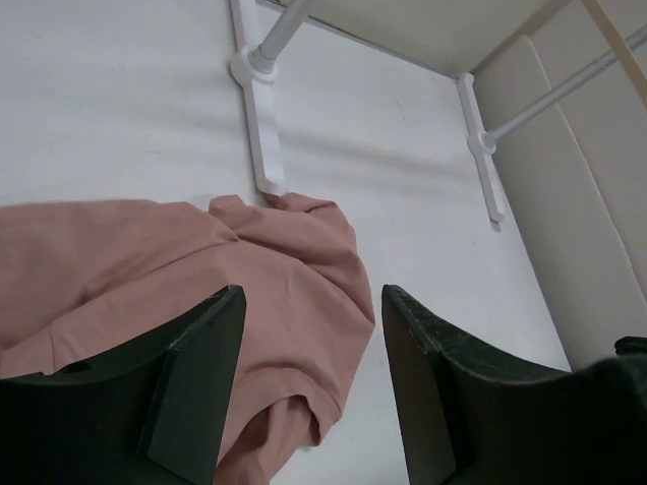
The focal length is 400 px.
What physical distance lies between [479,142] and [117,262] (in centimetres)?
71.6

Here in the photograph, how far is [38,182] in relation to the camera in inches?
13.26

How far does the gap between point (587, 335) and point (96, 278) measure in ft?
2.772

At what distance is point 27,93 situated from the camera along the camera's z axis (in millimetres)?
358

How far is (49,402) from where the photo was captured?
46 millimetres

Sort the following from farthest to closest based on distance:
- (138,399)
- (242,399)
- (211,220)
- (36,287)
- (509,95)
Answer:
(509,95) → (211,220) → (242,399) → (36,287) → (138,399)

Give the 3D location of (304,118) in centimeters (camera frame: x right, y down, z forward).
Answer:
(-2.6, -17.3, 55.8)

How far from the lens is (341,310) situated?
0.422 m

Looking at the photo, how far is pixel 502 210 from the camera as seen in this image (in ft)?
2.479

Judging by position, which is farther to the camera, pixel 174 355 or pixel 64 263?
pixel 64 263

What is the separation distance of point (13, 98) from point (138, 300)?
0.222 m

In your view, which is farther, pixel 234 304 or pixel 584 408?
pixel 234 304

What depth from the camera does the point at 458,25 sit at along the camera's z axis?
78.9 centimetres

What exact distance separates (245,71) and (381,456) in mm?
479

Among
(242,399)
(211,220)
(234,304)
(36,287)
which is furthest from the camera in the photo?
(211,220)

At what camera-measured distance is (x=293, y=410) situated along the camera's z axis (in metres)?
0.356

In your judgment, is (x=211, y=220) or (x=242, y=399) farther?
(x=211, y=220)

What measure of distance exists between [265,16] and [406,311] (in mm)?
604

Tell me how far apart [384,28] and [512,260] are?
0.502 meters

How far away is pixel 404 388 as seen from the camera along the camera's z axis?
10.6 cm

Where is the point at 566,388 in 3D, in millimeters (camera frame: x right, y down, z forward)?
(25, 15, 40)

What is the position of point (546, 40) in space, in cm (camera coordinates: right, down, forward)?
(46.2, -41.9, 81.6)

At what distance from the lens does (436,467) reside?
76 mm
